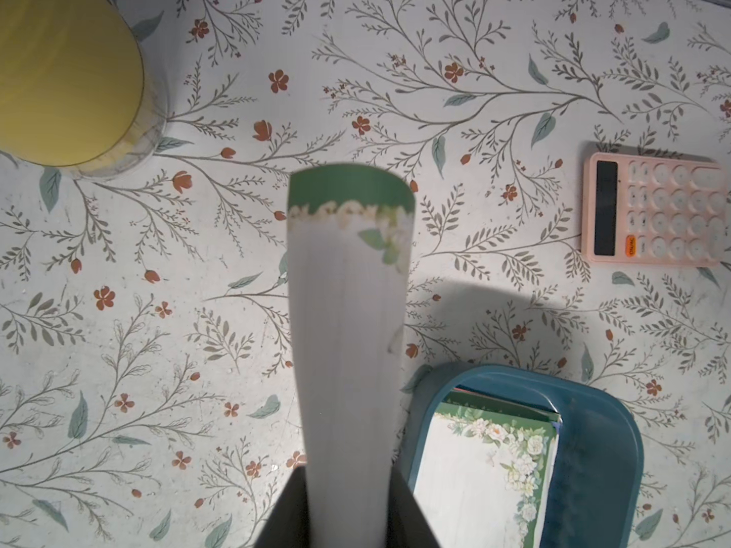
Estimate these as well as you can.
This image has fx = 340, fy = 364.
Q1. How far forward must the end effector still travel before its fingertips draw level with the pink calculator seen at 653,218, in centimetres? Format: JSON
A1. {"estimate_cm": 22.1}

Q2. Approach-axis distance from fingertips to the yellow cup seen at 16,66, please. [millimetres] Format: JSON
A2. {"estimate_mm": 109}

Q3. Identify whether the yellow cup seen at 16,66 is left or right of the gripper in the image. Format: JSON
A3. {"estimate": "left"}

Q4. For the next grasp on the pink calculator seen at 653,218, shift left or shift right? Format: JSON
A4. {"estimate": "right"}

